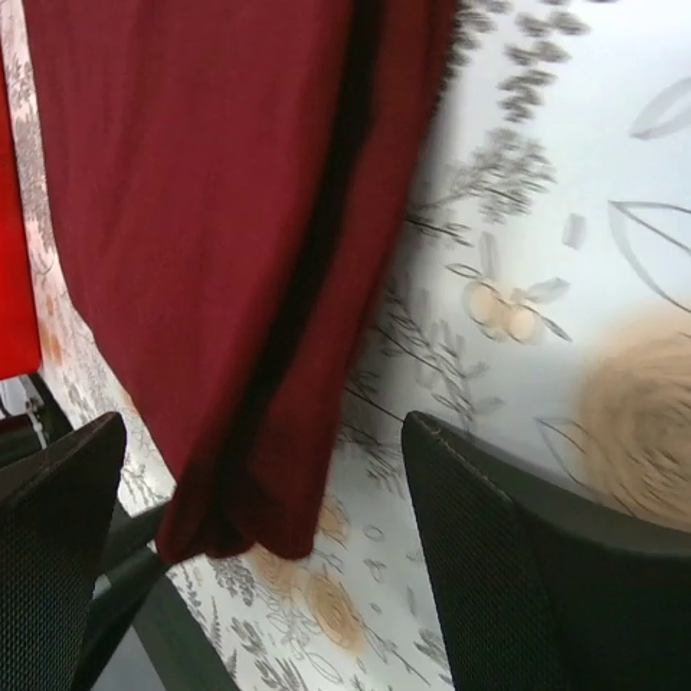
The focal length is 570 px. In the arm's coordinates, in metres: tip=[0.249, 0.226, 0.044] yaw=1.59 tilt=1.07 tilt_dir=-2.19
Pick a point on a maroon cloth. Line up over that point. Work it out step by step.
Maroon cloth: at (212, 164)
Going straight down, the gripper lands at: (275, 420)
Error right in the picture ≈ -0.038 m
Error up in the picture ≈ 0.065 m
Picture right, in the arm's axes = (cos(yaw), sin(yaw)) = (cos(1.59), sin(1.59)) = (-0.019, 1.000)
Picture up, in the arm's axes = (-sin(yaw), cos(yaw)) = (-1.000, -0.019)
Move = error right * picture right + error up * picture up = -0.038 * (-0.019, 1.000) + 0.065 * (-1.000, -0.019) = (-0.064, -0.039) m
Target = tip + move = (0.249, 0.226) + (-0.064, -0.039) = (0.185, 0.187) m
Length of the move = sqrt((-0.064)^2 + (-0.039)^2) = 0.075 m
Lined up before moving (within 0.02 m)? 0.075 >= 0.02, so no
